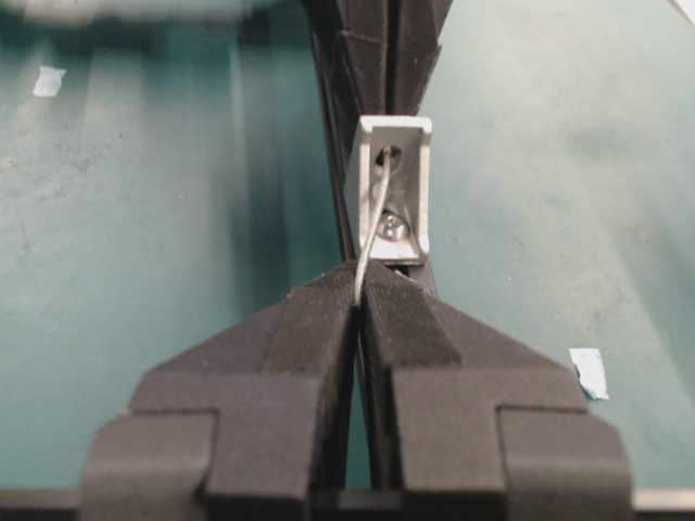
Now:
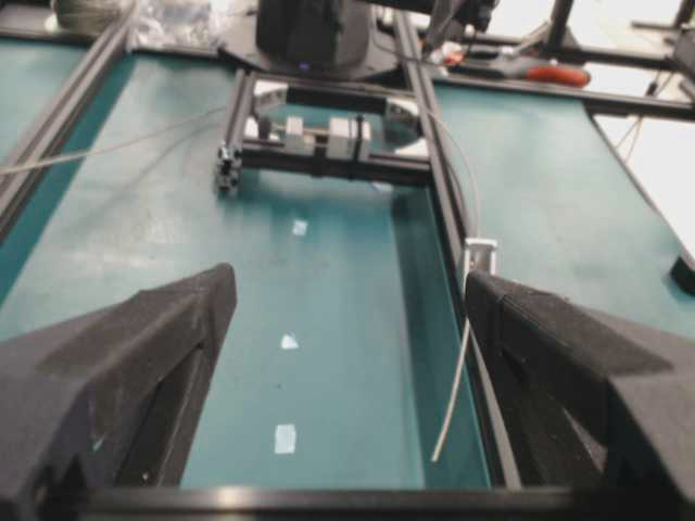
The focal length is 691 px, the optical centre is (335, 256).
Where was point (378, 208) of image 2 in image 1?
[214, 37]
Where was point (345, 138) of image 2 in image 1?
out of view
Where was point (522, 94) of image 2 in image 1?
out of view
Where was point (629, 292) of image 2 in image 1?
[664, 180]
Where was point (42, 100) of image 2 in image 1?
out of view
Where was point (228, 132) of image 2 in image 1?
out of view
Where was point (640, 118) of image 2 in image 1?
out of view
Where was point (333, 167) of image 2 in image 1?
out of view
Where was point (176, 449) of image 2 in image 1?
on the gripper
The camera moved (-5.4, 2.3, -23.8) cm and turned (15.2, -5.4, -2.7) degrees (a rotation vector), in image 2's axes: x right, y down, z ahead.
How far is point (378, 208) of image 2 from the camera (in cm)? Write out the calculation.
Match in image 1: (214, 37)
Lens distortion: small
With the camera's turn undone = (214, 37) rotated by (-15.2, 5.4, 2.7) degrees = (290, 225)
Shift in x = 290 - 378 = -88 px
Pixels from centre = 290 - 335 = -45 px
Depth = (focal length * move right - pixels from centre * move ahead) / shift = (691 * (-5.4) - (-45) * (-23.8)) / (-88) = (-3731.4 - 1071) / (-88) = -4802.4 / (-88) = 54.6 cm
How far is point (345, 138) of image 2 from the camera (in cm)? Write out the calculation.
Match in image 1: out of view, so can't triangulate
Depth: about 53.8 cm
